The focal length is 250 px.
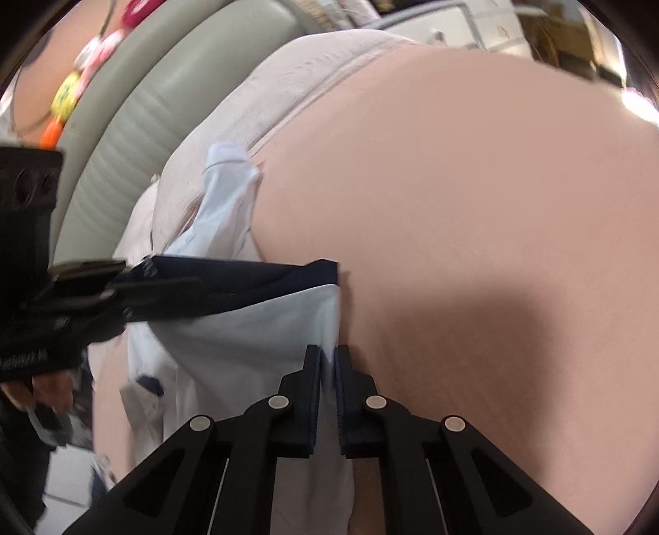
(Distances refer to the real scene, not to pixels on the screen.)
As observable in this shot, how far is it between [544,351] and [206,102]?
873 millimetres

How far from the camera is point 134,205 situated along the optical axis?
64.2 centimetres

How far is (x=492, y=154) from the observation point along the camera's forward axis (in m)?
0.141

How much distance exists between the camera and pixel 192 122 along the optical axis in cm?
56.7

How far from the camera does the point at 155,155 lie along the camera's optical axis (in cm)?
58.0

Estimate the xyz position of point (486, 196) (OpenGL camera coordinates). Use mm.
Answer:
(103, 59, -137)

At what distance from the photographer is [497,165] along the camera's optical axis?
0.137 meters

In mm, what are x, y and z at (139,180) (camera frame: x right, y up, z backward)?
(-616, 342, -600)

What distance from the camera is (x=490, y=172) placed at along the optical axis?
5.48 inches

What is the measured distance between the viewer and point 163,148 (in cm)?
57.8

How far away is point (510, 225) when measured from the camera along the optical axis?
4.86 inches

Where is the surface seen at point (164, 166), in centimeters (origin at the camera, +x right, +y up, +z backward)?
(-52.2, 37.6, -61.5)

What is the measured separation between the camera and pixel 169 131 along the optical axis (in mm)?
553

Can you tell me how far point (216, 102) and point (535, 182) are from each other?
802 millimetres
